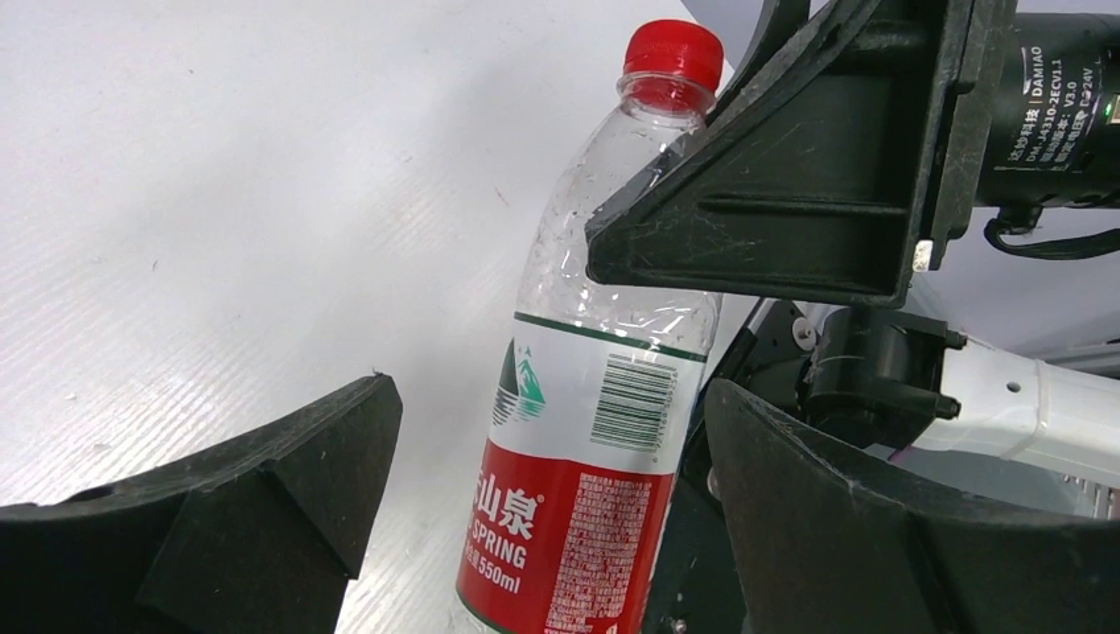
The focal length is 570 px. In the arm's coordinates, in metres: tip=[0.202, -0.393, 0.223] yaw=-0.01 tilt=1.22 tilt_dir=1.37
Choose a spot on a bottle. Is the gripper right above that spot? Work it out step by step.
Bottle: pixel (600, 377)
Spot straight below the gripper: (538, 391)
Error right in the image ≈ 0.014 m
Error up in the image ≈ 0.003 m
Image right, in the arm's axes = (cos(yaw), sin(yaw)) = (cos(-0.01), sin(-0.01)) = (1.000, -0.010)
Image up, in the arm's axes = (-sin(yaw), cos(yaw)) = (0.010, 1.000)
Move = error right · image right + error up · image up = 0.014 · (1.000, -0.010) + 0.003 · (0.010, 1.000) = (0.014, 0.003) m
Goal = tip + move = (0.202, -0.393) + (0.014, 0.003) = (0.216, -0.390) m
Length of the move = √(0.014² + 0.003²) = 0.014 m
Lined up (within 0.02 m)? 0.014 < 0.02, so yes
